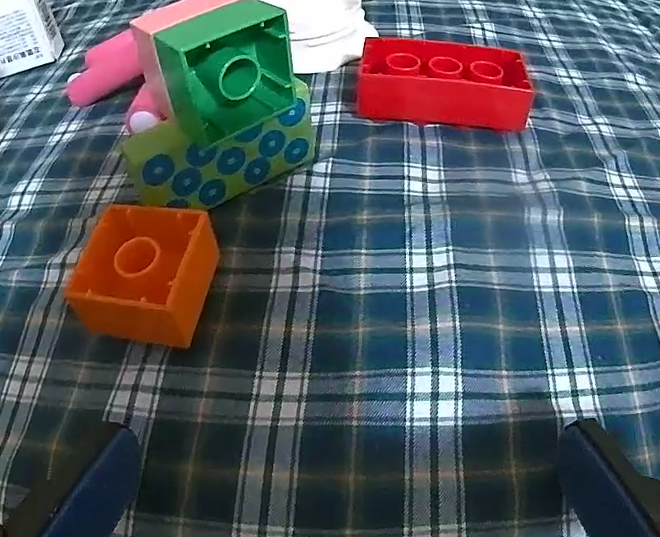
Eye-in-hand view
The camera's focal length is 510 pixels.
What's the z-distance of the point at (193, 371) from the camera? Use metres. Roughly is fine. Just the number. 0.13
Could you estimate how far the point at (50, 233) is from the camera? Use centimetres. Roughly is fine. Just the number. 16
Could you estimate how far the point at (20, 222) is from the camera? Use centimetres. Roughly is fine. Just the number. 16
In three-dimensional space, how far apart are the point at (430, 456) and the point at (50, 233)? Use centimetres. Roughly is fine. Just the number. 14
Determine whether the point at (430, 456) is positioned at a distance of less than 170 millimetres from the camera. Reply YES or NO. YES
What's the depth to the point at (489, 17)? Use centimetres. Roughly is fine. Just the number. 24
